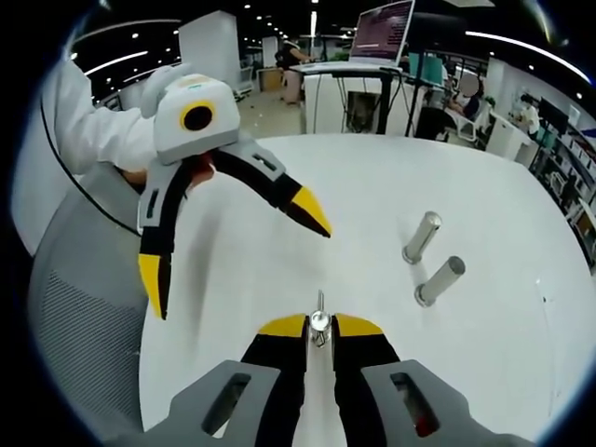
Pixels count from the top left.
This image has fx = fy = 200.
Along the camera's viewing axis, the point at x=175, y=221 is 142 mm out.
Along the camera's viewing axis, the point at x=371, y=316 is 170 mm out.
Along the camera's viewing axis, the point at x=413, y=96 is 1251 mm out.
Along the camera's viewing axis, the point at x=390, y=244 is 224 mm out.
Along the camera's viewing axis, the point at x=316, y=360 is 144 mm out.
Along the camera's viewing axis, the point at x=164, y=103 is 87 mm out.
